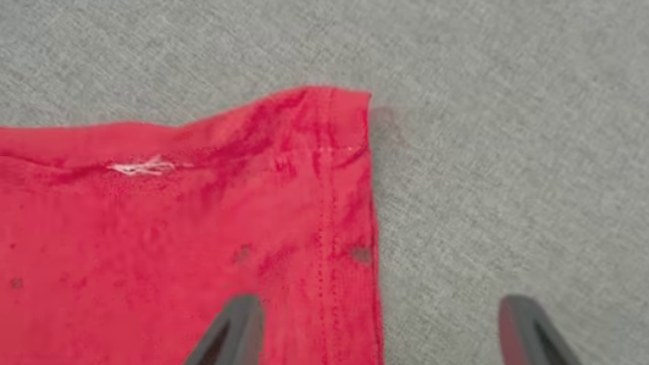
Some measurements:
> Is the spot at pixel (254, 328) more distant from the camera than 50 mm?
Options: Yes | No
Yes
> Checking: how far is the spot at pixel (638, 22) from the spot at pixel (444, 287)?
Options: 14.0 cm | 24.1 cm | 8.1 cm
14.0 cm
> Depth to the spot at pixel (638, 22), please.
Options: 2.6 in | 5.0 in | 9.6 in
9.6 in
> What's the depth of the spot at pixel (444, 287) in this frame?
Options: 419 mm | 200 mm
200 mm
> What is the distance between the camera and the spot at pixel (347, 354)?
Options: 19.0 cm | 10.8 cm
19.0 cm
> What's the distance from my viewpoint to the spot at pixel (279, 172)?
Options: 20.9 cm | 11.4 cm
20.9 cm
